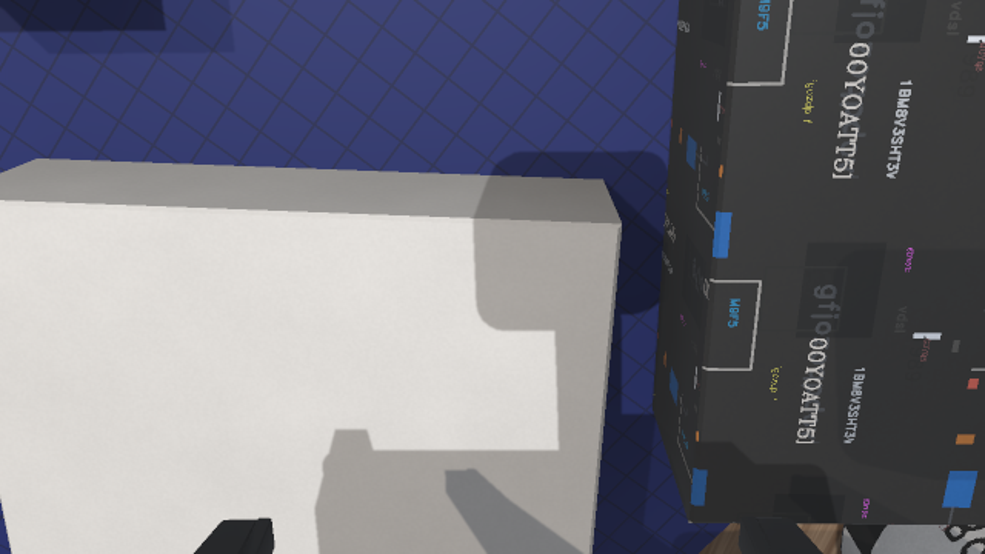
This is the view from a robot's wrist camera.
I'm teleoperating. How do I nudge the gripper in its own frame to get to the box at [825, 262]? In cm, please. Reply in plain English.
=> 5.6 cm right, 2.5 cm up and 4.2 cm forward in the hand's frame.
I'm teleoperating. How do I nudge the gripper in its own frame to get to the surface at [150, 140]? In cm, please. Reply in plain English.
=> 8.1 cm left, 3.6 cm up and 9.1 cm forward in the hand's frame.
I'm teleoperating. How do I nudge the gripper in its own frame to get to the surface at [85, 236]? In cm, please. Reply in plain English.
=> 8.0 cm left, 2.5 cm up and 5.5 cm forward in the hand's frame.
I'm teleoperating. How do I nudge the gripper in its own frame to get to the surface at [391, 126]? In cm, please. Reply in plain English.
=> 2.5 cm left, 4.0 cm up and 9.1 cm forward in the hand's frame.
How far is the box at [302, 357] in front of your fingers, counting only the direction they point? In cm, please. Reply in plain English.
=> That'd be 5.4 cm.
